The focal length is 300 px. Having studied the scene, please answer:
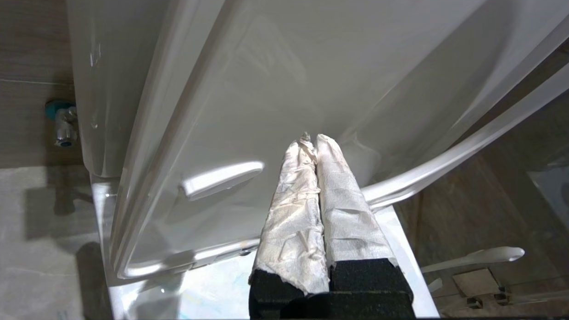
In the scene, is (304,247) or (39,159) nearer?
(304,247)

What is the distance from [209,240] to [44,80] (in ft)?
1.393

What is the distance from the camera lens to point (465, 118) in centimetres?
35.9

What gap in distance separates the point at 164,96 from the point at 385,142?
236 mm

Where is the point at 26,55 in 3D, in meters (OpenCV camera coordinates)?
(-0.375, -0.152, 0.426)

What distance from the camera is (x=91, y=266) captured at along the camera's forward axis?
0.605 meters

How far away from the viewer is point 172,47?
122 mm

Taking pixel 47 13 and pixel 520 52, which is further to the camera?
pixel 47 13

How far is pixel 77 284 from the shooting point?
580mm

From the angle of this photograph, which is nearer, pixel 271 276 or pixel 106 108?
pixel 271 276

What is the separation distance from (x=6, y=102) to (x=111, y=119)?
429 mm

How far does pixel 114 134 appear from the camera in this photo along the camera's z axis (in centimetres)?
23.9

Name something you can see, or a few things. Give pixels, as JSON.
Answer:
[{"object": "water valve", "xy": [62, 126]}]

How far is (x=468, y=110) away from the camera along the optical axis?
1.148 feet

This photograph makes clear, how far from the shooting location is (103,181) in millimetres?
293

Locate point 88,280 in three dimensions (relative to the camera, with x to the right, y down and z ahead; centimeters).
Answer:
(-39.7, 24.5, 59.1)

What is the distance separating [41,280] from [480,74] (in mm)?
778

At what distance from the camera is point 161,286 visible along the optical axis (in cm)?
29.4
